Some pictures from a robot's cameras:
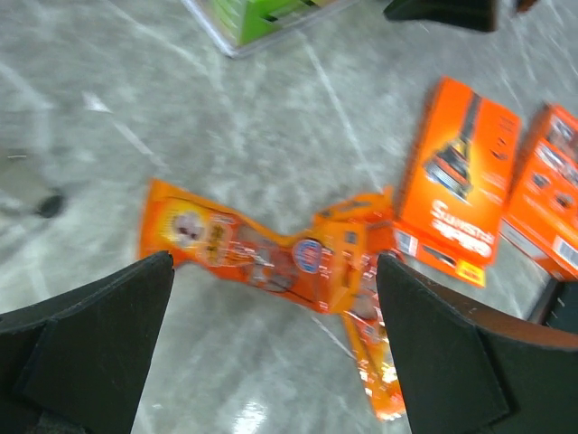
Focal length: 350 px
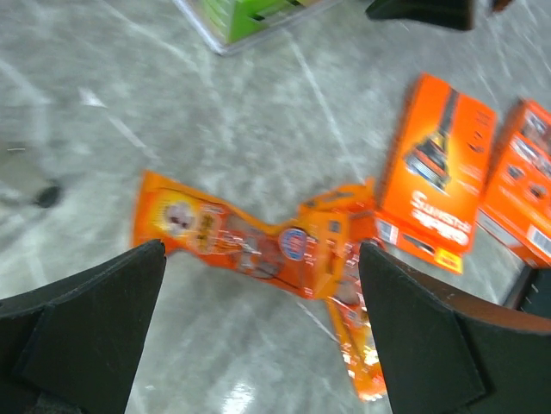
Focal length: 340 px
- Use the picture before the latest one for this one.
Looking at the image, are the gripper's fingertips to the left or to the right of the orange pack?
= left
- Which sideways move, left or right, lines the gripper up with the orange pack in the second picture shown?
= right
